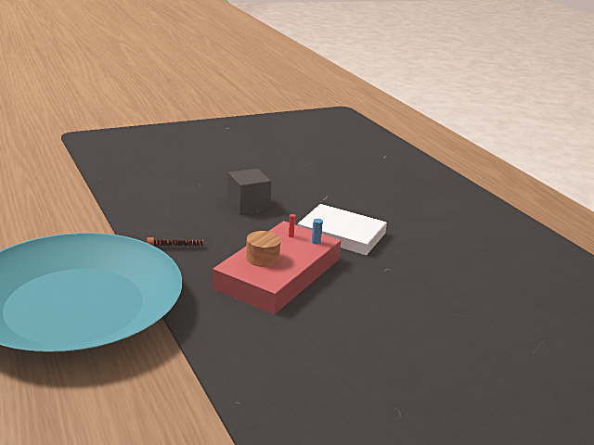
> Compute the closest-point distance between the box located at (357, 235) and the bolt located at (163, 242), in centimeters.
8.2
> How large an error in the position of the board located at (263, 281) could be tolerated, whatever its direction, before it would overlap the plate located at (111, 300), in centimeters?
2.4
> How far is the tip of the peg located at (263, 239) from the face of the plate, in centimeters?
1.7
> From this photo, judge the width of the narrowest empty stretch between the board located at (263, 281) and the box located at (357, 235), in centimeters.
1.4
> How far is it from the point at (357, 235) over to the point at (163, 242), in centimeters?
16.0
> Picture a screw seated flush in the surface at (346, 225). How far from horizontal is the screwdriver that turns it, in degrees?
90
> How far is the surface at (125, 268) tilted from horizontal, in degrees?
27
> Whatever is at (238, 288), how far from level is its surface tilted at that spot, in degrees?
90
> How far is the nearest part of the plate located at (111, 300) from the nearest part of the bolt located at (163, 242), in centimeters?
2.1
